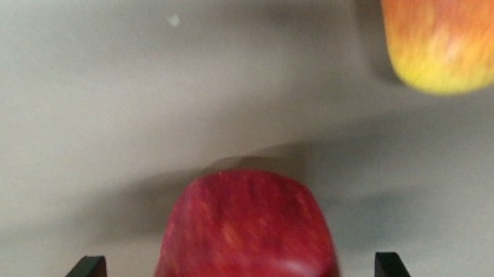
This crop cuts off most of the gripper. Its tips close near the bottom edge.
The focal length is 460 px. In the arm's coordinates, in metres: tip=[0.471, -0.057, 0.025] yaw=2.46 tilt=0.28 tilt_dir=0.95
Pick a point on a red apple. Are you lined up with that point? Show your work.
Red apple: pixel (245, 270)
Where the gripper would land: (243, 265)
Gap right in the picture ≈ 0.002 m
Gap up in the picture ≈ 0.021 m
Picture right, in the arm's axes = (cos(yaw), sin(yaw)) = (cos(2.46), sin(2.46)) = (-0.777, 0.630)
Picture up, in the arm's axes = (-sin(yaw), cos(yaw)) = (-0.630, -0.777)
Move = gap right × picture right + gap up × picture up = 0.002 × (-0.777, 0.630) + 0.021 × (-0.630, -0.777) = (-0.015, -0.015) m
Target = tip + move = (0.471, -0.057) + (-0.015, -0.015) = (0.456, -0.072) m
Distance to move = √((-0.015)² + (-0.015)²) = 0.021 m
Lined up (within 0.02 m)? 0.021 ≥ 0.02, so no
